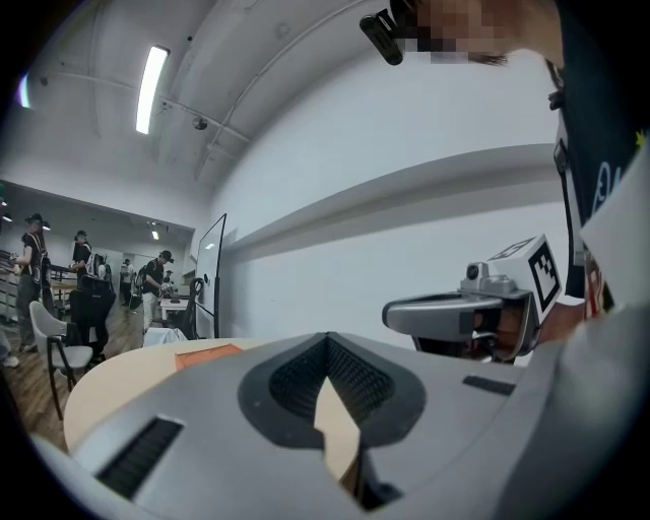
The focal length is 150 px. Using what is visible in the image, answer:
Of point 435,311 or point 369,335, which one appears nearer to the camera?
point 435,311

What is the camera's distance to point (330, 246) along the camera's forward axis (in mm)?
827

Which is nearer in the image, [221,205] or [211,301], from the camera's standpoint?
[211,301]

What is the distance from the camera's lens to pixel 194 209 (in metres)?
2.445

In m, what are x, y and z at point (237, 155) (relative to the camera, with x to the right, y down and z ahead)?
(-1.427, -1.675, 1.995)

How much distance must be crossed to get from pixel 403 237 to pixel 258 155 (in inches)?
65.42

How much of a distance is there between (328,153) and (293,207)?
0.350m

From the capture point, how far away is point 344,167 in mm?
634

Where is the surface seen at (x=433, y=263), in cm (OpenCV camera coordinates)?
(40.9, 1.5, 51.5)

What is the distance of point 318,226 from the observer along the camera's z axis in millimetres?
903

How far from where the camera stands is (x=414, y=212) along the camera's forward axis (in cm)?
58.0

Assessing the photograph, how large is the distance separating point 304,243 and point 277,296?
424mm

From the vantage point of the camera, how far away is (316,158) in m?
0.774

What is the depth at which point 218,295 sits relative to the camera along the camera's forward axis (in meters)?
1.077

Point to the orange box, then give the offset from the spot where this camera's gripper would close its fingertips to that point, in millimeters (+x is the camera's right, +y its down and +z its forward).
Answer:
[208, 353], offset (-460, 313, 342)

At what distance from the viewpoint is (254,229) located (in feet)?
3.496

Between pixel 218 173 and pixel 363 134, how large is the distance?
119.18 inches
